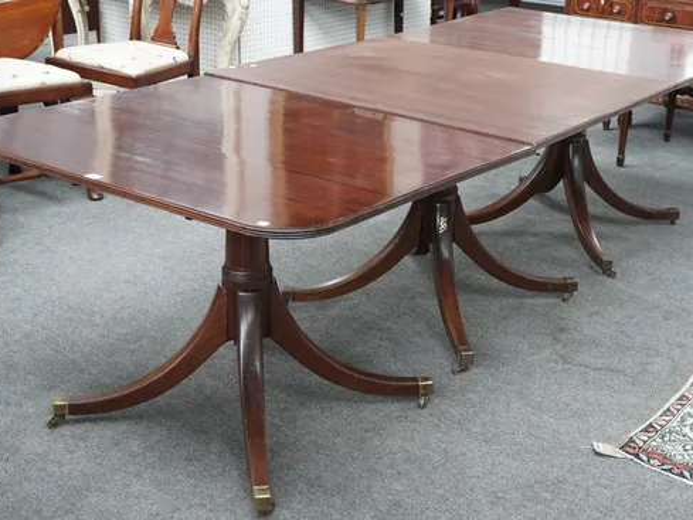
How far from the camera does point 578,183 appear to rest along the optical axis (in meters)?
3.36

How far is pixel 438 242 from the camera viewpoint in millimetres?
2735

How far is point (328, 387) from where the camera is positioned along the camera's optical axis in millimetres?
2523

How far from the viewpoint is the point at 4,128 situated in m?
2.10

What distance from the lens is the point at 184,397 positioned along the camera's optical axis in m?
2.46

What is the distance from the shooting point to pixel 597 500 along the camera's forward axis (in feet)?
6.88

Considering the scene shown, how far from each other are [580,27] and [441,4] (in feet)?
7.28

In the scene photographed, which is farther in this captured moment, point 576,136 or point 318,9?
point 318,9

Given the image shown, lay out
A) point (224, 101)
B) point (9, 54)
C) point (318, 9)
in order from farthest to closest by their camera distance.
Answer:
point (318, 9) > point (9, 54) > point (224, 101)

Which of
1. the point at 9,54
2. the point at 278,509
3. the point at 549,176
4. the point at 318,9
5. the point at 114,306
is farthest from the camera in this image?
the point at 318,9

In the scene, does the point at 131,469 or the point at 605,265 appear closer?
the point at 131,469

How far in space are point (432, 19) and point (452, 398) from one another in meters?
3.61

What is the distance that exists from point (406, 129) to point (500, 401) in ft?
2.37

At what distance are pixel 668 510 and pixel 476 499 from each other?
396mm

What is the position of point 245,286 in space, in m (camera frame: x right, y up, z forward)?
(-0.22, -0.06, 2.20)

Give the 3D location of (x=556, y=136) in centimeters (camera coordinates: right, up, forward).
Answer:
(46, 27, 222)

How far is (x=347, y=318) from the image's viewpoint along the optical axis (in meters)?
2.89

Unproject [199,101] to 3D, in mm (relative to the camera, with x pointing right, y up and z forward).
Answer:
(-351, 379, 2409)

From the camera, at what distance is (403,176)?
1.92 metres

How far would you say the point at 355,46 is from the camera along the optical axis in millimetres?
3090

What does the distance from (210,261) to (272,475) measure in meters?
1.20

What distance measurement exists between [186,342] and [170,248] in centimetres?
87

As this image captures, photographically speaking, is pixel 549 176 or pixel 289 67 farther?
pixel 549 176
